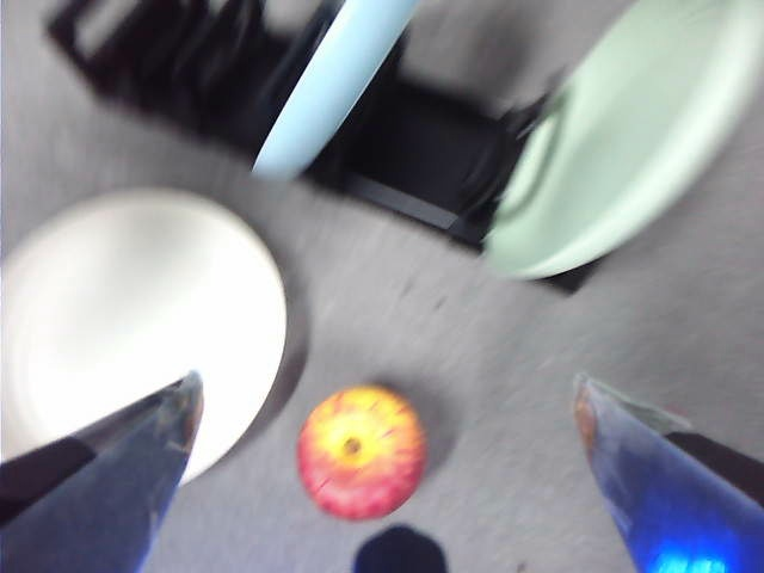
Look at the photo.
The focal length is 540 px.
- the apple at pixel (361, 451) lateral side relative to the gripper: left
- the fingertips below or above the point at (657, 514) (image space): above
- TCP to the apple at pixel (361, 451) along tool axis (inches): 4
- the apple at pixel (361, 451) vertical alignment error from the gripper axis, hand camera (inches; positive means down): +4
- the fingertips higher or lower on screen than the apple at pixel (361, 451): higher
